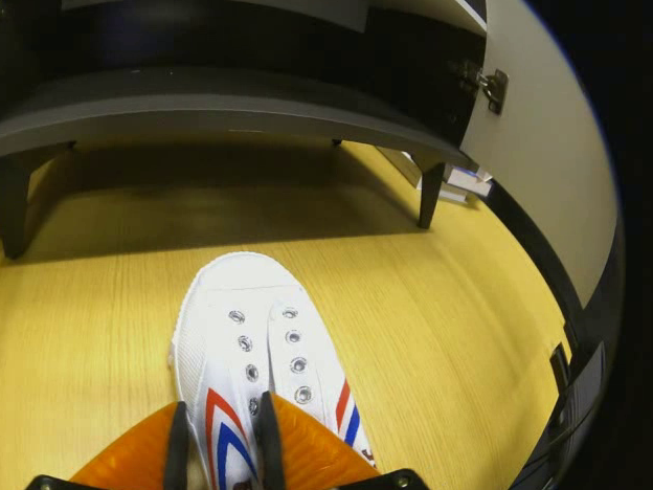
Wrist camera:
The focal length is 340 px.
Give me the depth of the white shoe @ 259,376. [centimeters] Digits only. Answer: 14.6
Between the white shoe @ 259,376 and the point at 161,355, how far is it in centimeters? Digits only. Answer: 8.6
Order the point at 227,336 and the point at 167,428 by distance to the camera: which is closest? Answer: point at 167,428
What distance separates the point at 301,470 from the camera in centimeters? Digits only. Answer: 8.0
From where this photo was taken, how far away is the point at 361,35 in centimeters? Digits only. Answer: 40.0
